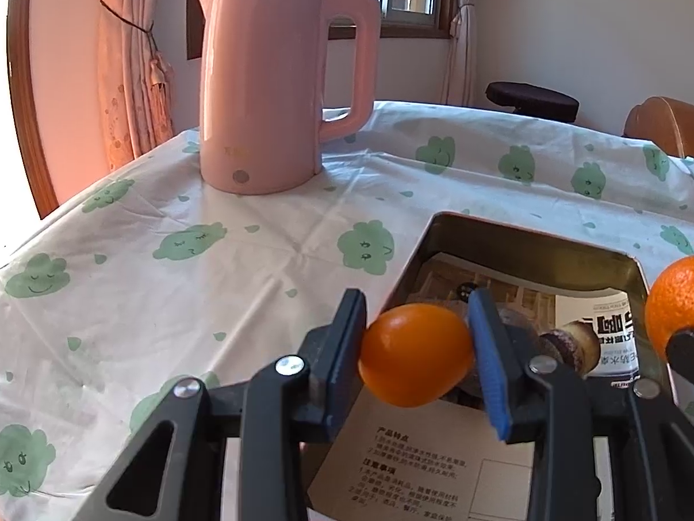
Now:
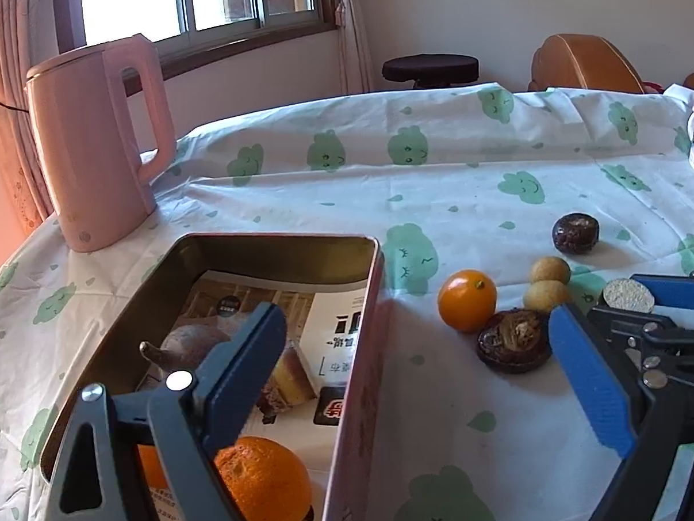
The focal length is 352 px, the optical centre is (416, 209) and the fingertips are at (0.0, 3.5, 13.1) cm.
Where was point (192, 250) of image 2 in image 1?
[441, 228]
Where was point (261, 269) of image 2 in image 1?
[500, 262]
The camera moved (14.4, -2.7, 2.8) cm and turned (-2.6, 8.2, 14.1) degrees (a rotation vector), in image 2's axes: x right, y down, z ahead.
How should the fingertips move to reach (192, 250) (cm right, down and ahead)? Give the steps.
In image 1: (441, 228)
Lens distortion: too large to triangulate
Depth by eye ≈ 21.5 cm
Right of the camera ≈ -16.1 cm
Down from the camera ≈ 2.9 cm
Offset = (right, down, depth) - fingertips = (-16.1, 2.9, 21.5) - (0.0, 3.5, 13.1) = (-16.1, -0.6, 8.4) cm
Is that point where the fingertips would close? no
